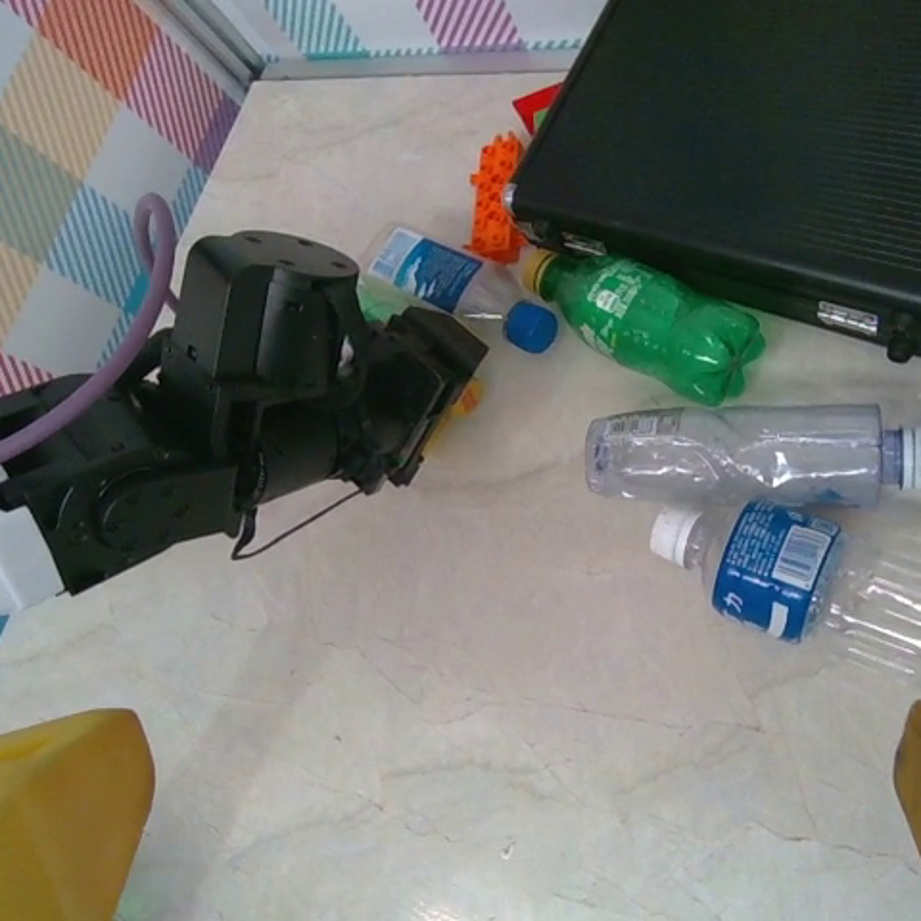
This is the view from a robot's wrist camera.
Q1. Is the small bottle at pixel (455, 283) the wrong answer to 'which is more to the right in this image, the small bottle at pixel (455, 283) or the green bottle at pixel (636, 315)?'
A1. yes

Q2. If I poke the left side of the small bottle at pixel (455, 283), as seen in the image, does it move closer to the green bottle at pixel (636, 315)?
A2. yes

